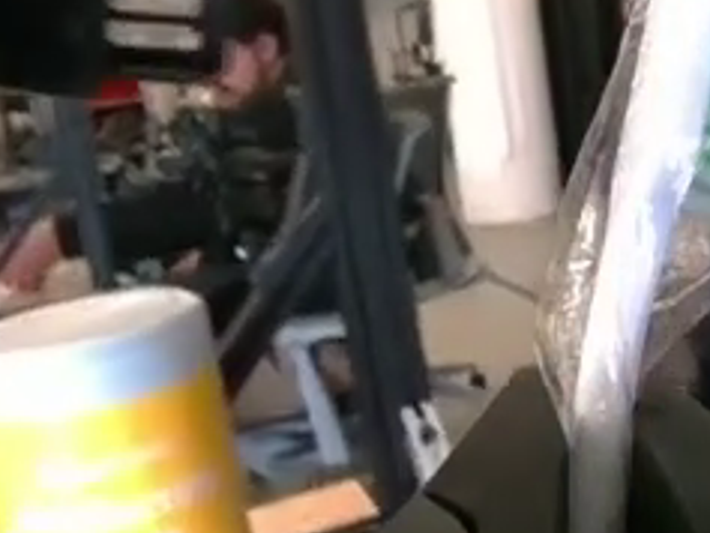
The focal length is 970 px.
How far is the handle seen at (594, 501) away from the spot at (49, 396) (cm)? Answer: About 35.2 centimeters, straight-line.
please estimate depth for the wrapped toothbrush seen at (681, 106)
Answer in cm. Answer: Looks like 8.9 centimeters.
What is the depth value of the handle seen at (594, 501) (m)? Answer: Roughly 0.086 meters from the viewpoint.
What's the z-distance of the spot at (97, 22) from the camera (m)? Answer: Depth: 0.234 meters.
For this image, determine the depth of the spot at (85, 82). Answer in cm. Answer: 23.7 centimeters, roughly.
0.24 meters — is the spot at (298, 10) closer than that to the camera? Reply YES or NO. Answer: NO.
